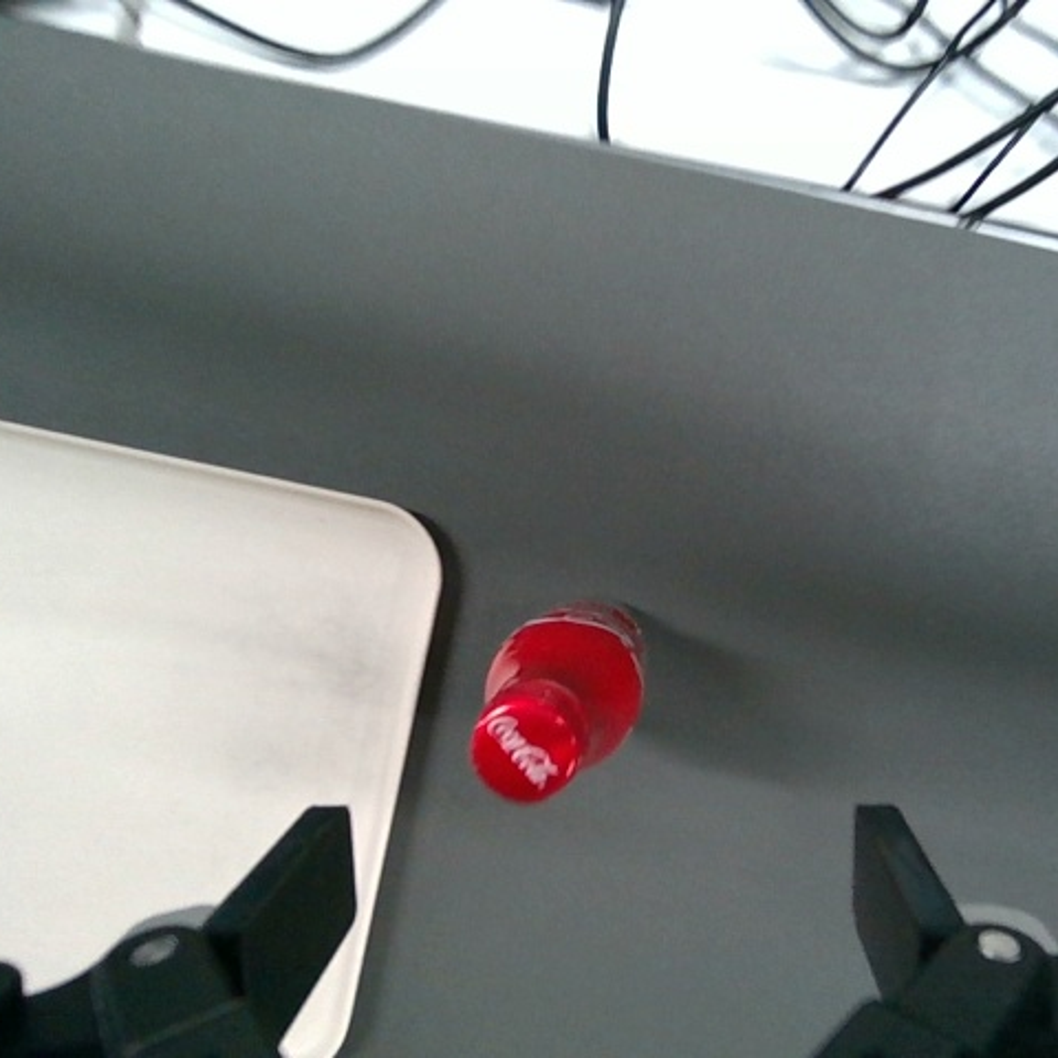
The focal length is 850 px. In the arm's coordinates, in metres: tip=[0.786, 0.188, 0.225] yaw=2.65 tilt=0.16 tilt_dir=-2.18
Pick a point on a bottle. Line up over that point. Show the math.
Bottle: pixel (565, 702)
Spot straight below the gripper: (610, 724)
Error right in the picture ≈ -0.010 m
Error up in the picture ≈ 0.013 m
Picture right, in the arm's axes = (cos(yaw), sin(yaw)) = (cos(2.65), sin(2.65)) = (-0.882, 0.472)
Picture up, in the arm's axes = (-sin(yaw), cos(yaw)) = (-0.472, -0.882)
Move = error right · picture right + error up · picture up = -0.010 · (-0.882, 0.472) + 0.013 · (-0.472, -0.882) = (0.003, -0.016) m
Goal = tip + move = (0.786, 0.188) + (0.003, -0.016) = (0.789, 0.172) m
Length of the move = √(0.003² + (-0.016)²) = 0.016 m
Lined up before the move (within 0.02 m)? 0.016 < 0.02, so yes
